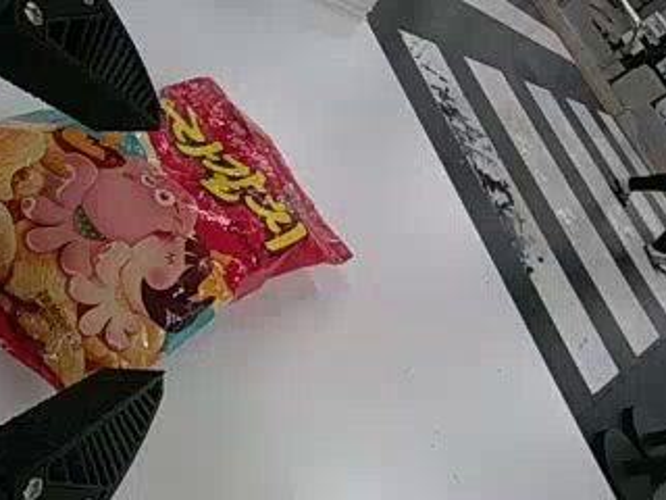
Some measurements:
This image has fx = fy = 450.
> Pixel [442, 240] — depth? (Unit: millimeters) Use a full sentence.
The camera is separated from pixel [442, 240] by 498 millimeters.
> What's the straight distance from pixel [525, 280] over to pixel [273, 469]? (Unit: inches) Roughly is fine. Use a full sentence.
A straight line from pixel [525, 280] to pixel [273, 469] would be 85 inches long.
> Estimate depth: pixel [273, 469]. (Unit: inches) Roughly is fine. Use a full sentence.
The camera sees pixel [273, 469] at a depth of 11 inches.
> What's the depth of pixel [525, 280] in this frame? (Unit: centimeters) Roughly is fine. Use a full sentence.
The depth of pixel [525, 280] is 220 centimeters.
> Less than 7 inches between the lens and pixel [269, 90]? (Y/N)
N
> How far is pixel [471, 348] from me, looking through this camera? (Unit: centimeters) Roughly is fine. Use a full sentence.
From the viewpoint of this photo, pixel [471, 348] is 44 centimeters away.
